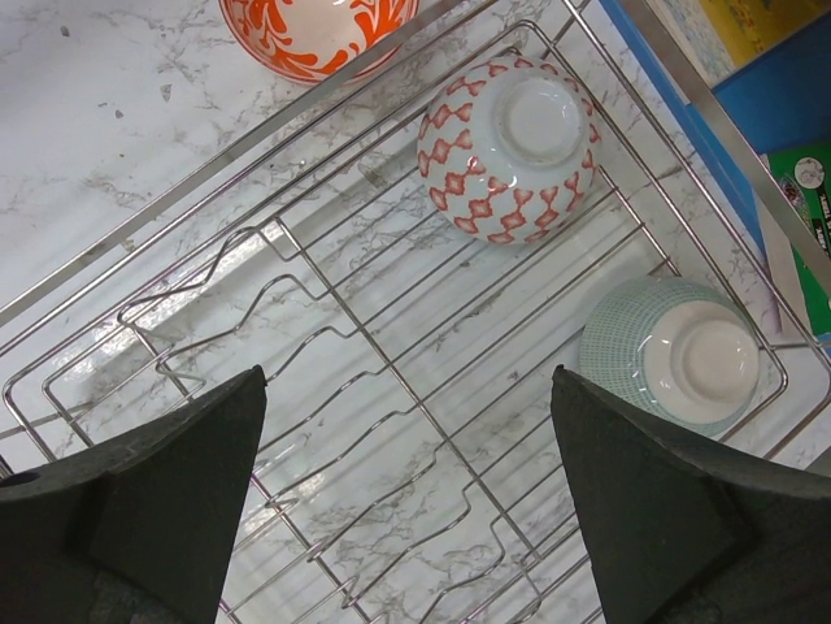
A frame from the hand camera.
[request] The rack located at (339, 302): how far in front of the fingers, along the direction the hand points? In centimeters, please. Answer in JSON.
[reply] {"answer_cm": 13.0}
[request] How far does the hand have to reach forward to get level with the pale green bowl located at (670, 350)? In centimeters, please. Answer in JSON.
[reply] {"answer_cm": 8.7}
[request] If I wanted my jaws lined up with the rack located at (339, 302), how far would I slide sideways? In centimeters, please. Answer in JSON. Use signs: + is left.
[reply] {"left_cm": 4.3}
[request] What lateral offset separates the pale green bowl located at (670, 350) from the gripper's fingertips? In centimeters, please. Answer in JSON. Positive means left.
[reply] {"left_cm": -14.8}
